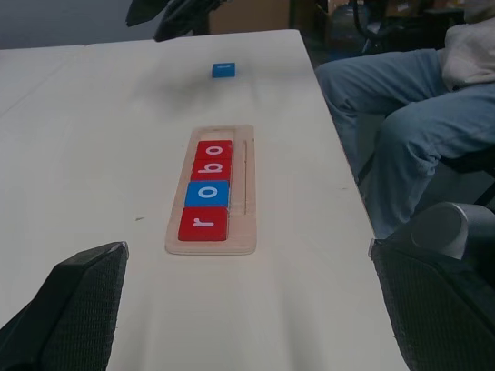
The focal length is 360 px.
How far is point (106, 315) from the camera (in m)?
0.09
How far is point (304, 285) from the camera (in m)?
0.20
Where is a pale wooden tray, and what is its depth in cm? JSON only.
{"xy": [241, 243], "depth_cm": 22.1}
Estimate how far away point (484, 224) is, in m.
0.36
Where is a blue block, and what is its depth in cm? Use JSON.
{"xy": [204, 193], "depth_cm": 25.9}
